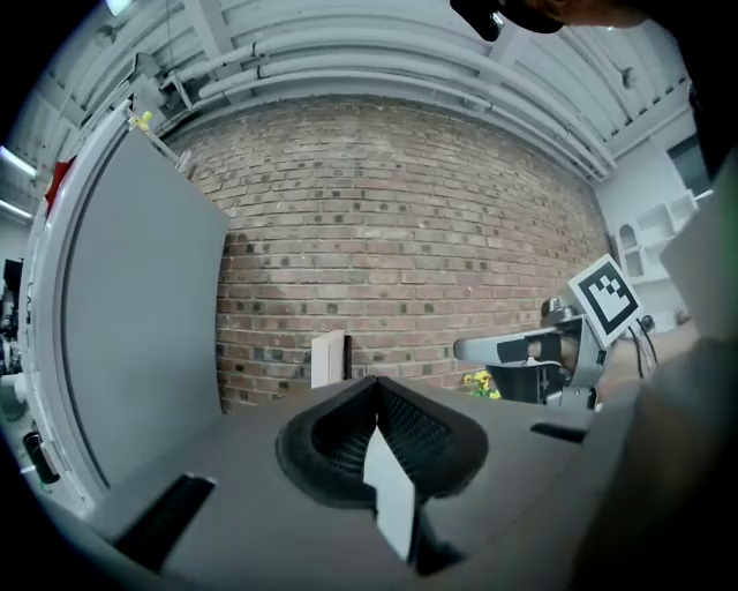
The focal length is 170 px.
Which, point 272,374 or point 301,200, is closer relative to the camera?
point 272,374

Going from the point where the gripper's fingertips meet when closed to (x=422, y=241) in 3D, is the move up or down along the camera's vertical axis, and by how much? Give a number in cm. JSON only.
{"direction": "up", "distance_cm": 25.8}

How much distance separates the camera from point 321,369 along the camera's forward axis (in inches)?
13.68

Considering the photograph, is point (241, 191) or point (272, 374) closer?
point (272, 374)

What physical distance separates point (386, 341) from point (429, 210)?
1.863ft

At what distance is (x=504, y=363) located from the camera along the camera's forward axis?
0.121m

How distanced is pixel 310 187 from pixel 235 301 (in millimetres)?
558

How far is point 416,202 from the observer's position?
68.8cm

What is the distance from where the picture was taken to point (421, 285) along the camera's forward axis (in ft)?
2.126

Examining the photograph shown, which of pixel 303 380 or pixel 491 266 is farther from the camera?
pixel 491 266

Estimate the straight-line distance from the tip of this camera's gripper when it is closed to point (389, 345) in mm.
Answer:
524

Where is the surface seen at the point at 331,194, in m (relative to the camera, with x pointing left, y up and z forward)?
(0.166, 0.408, 0.658)

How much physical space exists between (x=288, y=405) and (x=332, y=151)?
96.2 cm

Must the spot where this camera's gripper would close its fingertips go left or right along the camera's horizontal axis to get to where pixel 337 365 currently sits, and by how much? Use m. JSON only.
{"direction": "left", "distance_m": 0.100}

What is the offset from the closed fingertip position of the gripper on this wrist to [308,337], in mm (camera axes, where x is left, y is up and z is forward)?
(232, -107, 479)

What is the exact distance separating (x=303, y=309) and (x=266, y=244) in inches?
11.98

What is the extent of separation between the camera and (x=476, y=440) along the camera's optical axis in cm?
3.9

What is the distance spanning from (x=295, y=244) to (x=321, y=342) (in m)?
0.436

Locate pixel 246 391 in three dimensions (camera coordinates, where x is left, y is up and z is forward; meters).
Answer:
(0.486, -0.386, 0.537)

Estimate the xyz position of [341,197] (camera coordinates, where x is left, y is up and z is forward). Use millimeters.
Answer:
(121, 390, 660)

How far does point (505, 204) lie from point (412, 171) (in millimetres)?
542

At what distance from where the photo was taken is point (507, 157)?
2.653 ft

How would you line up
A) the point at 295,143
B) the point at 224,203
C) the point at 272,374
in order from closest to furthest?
the point at 272,374 < the point at 224,203 < the point at 295,143

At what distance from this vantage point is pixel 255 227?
615 mm

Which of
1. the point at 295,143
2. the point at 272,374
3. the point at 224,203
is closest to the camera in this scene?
the point at 272,374

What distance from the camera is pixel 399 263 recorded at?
25.57 inches

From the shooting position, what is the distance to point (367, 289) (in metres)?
0.628
